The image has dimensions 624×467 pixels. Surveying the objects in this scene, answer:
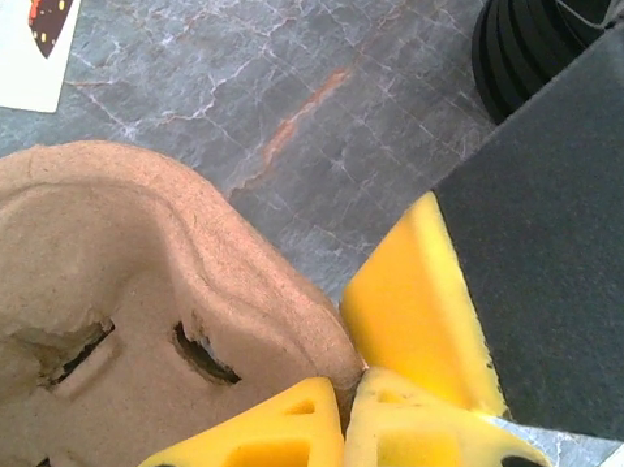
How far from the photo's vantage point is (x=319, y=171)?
0.201m

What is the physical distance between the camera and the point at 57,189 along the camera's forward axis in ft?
0.363

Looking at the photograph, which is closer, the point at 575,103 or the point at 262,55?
the point at 575,103

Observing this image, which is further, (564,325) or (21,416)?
(21,416)

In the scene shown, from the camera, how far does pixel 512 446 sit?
0.065 m

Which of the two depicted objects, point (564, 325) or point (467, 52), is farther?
point (467, 52)

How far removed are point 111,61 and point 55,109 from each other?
0.088 feet

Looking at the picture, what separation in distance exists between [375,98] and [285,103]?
0.038 meters

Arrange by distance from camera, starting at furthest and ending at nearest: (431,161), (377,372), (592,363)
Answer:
1. (431,161)
2. (377,372)
3. (592,363)

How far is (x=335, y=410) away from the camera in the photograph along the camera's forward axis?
7.8 cm

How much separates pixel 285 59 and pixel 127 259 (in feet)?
0.375

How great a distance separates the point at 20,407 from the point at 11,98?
105 mm

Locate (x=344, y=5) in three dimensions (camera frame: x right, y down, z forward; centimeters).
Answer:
(1.4, -9.9, 21.7)

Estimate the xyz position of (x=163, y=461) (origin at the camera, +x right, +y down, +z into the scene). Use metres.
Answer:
(-0.018, 0.029, 0.067)

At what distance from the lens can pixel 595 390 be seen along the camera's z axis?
0.066 m

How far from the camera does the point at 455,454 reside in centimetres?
6.9

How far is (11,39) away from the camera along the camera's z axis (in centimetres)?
18.6

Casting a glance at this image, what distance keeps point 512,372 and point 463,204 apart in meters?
0.025

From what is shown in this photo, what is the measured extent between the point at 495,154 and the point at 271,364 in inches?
2.59

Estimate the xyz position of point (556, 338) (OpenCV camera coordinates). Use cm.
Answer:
(3.3, 1.4, 6.8)

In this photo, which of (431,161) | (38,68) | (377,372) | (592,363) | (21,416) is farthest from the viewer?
(431,161)

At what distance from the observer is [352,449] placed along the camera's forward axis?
66 millimetres

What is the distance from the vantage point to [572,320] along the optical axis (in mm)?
67
